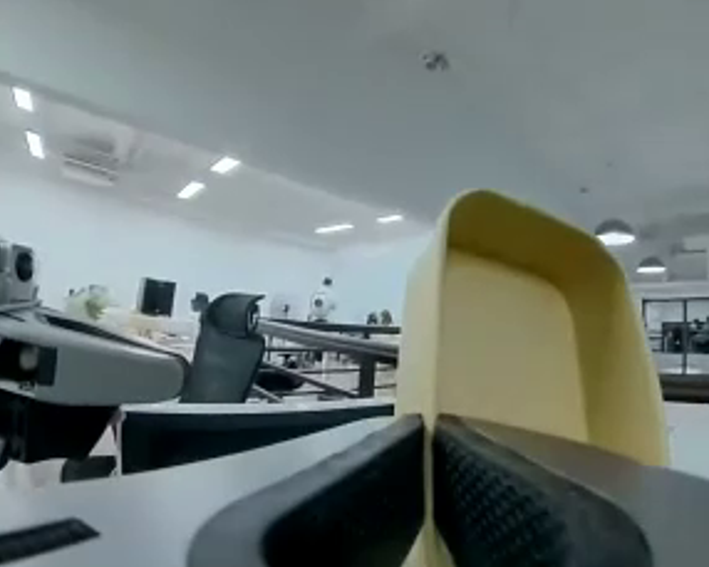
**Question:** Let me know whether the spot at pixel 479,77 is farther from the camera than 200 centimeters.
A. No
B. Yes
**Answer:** B. Yes

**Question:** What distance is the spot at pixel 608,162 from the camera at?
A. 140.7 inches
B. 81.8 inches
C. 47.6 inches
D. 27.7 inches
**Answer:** A. 140.7 inches

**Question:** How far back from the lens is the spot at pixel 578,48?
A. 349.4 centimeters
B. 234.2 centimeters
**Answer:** B. 234.2 centimeters

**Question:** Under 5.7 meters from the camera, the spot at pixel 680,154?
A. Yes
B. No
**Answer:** A. Yes

